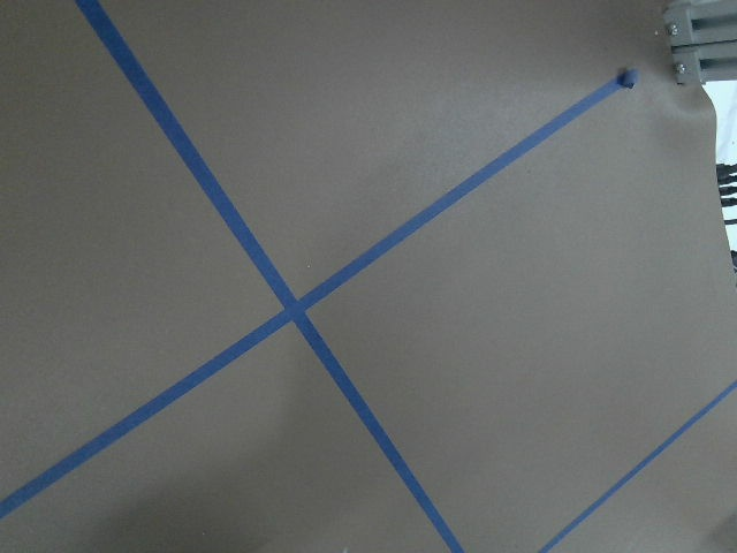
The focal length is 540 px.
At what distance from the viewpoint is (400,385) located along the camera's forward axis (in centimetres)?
42.7

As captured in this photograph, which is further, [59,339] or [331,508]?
[331,508]

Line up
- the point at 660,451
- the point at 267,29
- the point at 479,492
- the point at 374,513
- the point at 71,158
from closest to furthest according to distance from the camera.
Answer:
the point at 71,158 → the point at 267,29 → the point at 374,513 → the point at 479,492 → the point at 660,451

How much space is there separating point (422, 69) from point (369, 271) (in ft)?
0.469

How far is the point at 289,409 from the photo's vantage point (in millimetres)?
393

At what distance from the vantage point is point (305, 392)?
1.295 feet

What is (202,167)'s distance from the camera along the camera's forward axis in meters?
0.324

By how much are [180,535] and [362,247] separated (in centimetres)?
24.5

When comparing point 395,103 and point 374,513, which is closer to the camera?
point 395,103

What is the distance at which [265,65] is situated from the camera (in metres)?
0.322

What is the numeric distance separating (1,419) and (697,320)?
612mm

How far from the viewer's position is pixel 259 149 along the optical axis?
0.334 meters

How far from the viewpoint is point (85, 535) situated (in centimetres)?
35.6

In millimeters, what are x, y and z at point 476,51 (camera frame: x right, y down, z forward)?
(75, -160, 375)

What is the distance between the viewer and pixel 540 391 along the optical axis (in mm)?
493

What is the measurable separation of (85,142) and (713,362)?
63.6 centimetres

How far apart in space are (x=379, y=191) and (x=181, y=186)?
0.430 ft

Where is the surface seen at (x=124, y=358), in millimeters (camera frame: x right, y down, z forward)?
(-153, 50, 336)

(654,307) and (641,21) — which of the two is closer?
(641,21)

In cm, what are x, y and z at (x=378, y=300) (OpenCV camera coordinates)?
(0.7, 1.5, 39.8)

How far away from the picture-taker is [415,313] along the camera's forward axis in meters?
0.414

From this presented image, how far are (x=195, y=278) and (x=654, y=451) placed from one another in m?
0.531

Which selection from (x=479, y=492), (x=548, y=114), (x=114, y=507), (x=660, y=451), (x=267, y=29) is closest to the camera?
(x=267, y=29)
